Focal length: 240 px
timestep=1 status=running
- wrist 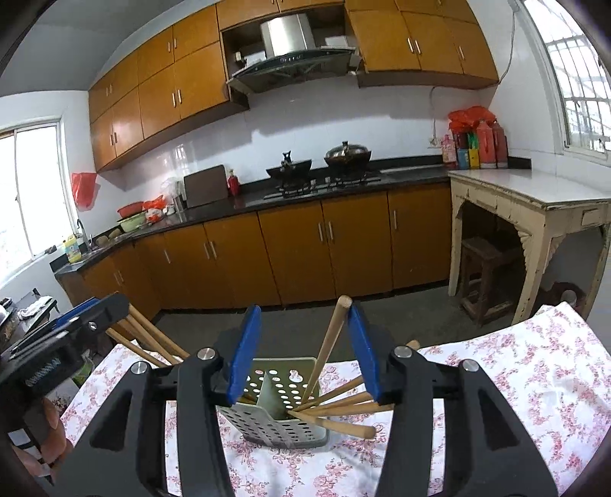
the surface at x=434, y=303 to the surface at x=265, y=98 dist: 1.93 m
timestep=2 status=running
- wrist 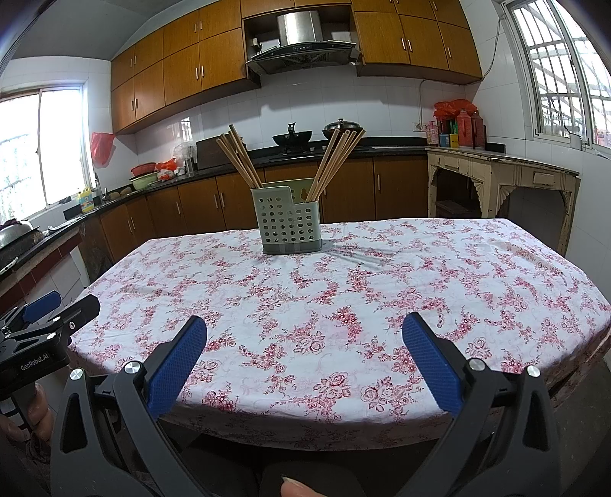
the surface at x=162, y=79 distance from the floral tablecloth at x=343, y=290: 2.36 m
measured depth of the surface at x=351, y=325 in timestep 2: 0.29 m
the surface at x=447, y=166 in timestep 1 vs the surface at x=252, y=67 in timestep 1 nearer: the surface at x=252, y=67 in timestep 1
